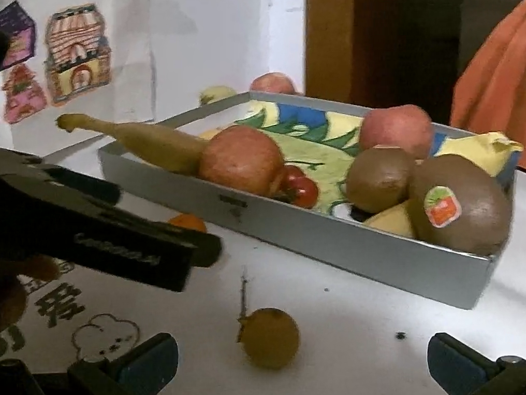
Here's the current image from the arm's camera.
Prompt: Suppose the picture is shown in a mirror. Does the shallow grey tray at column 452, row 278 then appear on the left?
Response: Yes

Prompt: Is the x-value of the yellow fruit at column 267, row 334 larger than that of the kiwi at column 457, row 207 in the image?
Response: No

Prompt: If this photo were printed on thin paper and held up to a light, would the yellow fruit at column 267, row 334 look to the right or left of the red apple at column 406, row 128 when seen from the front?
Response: Left

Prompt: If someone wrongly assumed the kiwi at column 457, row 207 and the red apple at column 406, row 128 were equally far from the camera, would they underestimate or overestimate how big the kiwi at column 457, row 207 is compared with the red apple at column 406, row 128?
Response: Overestimate

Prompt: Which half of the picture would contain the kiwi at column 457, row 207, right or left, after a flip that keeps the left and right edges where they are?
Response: Right

